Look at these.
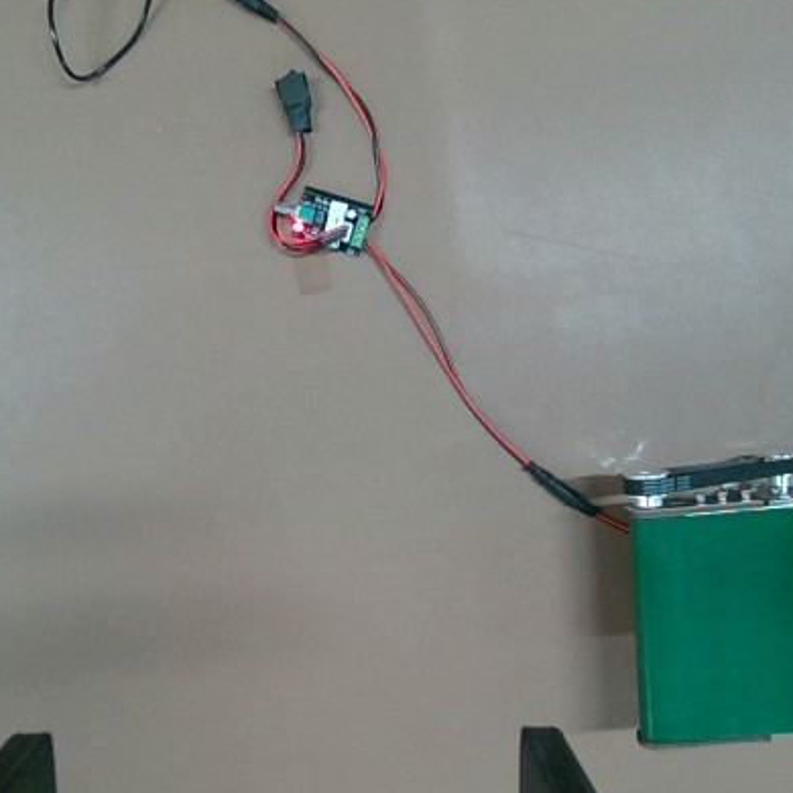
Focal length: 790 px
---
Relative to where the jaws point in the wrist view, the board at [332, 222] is 182 mm up.
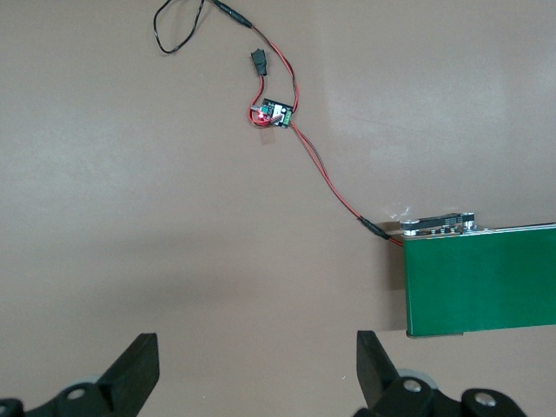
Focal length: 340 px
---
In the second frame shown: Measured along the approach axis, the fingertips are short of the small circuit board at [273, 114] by 383 mm.
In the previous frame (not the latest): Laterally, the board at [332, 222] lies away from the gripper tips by 3 mm right.
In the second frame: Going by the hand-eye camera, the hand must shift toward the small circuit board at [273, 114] up.
